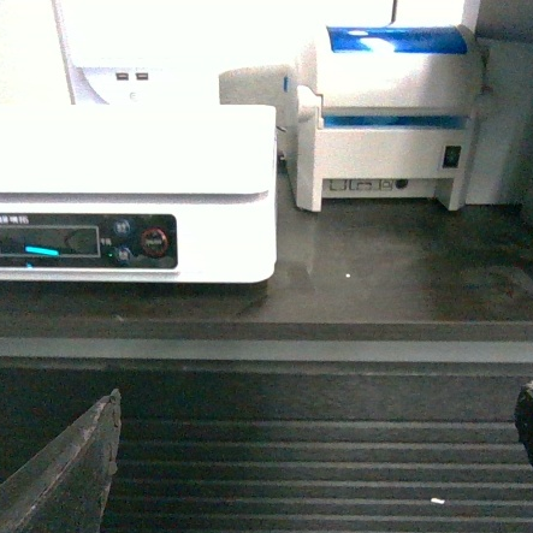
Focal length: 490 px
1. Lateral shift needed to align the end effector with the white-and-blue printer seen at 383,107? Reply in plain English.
The lateral move that lines the hand up with the white-and-blue printer seen at 383,107 is 9.1 centimetres to the right.
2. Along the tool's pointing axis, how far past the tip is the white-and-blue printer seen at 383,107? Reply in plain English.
The forward offset of the white-and-blue printer seen at 383,107 from the gripper's fingertips along the gripper's pointing direction is 39.6 centimetres.
